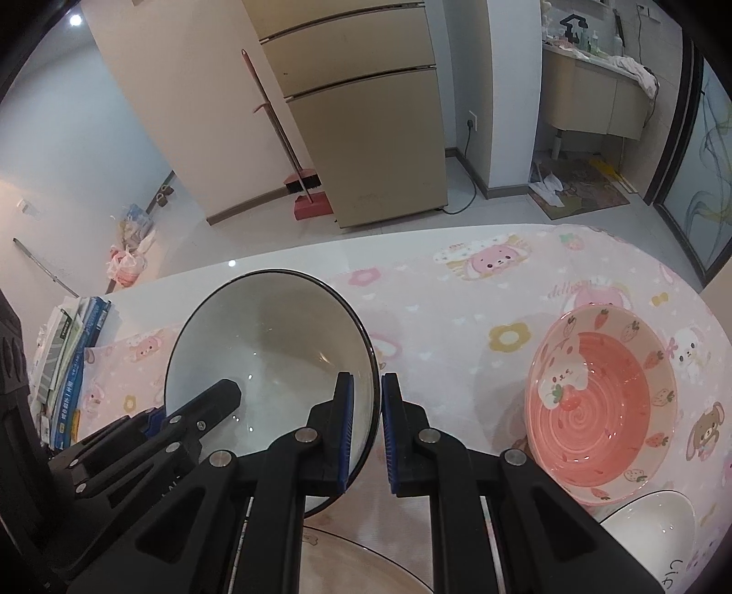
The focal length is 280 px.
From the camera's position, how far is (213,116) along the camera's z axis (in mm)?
1007

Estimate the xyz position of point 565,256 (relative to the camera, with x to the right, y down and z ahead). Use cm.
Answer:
(19.0, -4.9, 21.3)

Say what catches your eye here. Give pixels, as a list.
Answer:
- small white bowl [654, 534]
- cartoon-printed plate [366, 566]

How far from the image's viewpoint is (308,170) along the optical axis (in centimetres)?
120.5

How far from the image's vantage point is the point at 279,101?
876 millimetres

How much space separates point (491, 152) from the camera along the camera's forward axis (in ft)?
3.292

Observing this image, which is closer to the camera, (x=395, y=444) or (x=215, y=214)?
(x=395, y=444)

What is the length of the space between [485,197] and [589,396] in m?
1.311

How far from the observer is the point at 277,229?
141.7 cm

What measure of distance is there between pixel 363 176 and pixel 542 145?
1296 millimetres

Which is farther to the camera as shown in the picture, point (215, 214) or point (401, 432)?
point (215, 214)

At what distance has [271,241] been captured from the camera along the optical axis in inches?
54.52

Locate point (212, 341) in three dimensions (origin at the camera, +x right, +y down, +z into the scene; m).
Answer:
(-0.084, 0.018, 0.138)

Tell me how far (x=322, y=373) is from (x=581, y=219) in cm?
150.0

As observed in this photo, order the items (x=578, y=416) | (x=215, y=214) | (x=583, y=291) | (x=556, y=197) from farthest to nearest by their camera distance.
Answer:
(x=215, y=214) → (x=556, y=197) → (x=583, y=291) → (x=578, y=416)

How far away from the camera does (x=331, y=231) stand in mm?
1309

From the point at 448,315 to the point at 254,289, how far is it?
0.475 ft

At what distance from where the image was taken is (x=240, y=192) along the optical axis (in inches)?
57.50
